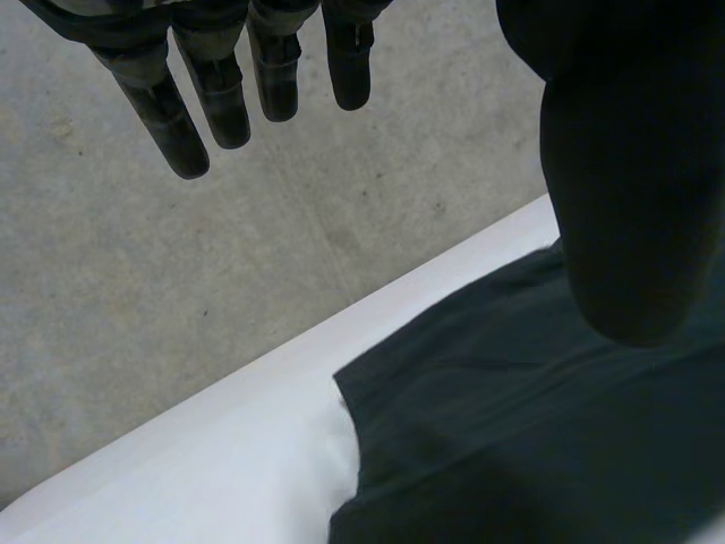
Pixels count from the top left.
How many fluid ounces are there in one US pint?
16 fluid ounces

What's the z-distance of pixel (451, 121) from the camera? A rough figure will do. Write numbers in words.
seventy-seven centimetres

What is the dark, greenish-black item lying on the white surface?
It is a piece of dark cloth, possibly a garment.

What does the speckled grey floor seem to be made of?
The floor seems to be made of concrete.

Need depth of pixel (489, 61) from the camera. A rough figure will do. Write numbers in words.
seventy-nine centimetres

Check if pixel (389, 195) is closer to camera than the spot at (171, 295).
no

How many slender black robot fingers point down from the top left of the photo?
Four

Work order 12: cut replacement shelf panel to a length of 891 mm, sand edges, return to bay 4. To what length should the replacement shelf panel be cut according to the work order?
891 mm

